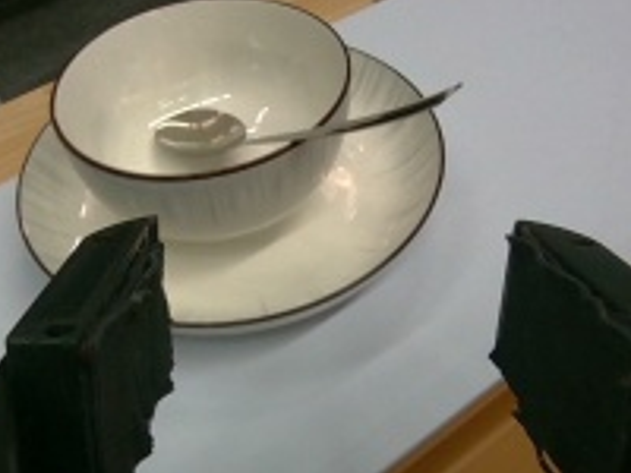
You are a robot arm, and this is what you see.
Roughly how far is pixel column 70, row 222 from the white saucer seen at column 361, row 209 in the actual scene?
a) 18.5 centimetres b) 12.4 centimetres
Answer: b
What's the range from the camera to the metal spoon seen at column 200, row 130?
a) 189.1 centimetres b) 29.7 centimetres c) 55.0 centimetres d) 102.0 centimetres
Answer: b
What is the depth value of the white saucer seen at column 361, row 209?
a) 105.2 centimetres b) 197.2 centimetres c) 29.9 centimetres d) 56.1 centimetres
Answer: c
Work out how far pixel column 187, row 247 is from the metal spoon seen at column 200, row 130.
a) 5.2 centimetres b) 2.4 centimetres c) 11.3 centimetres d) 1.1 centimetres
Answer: a
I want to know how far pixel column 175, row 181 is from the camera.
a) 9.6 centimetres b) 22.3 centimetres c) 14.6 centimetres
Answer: b
